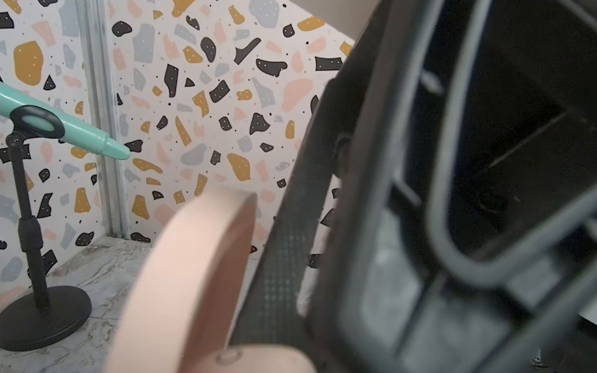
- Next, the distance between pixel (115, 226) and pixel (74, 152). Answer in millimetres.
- 187 millimetres
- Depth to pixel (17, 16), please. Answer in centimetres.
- 53.7 centimetres
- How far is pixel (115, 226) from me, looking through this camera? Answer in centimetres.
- 79.7 centimetres
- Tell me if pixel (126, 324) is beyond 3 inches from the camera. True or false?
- false
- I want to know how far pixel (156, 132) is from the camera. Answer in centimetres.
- 73.8 centimetres
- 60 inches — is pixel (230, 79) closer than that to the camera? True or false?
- true
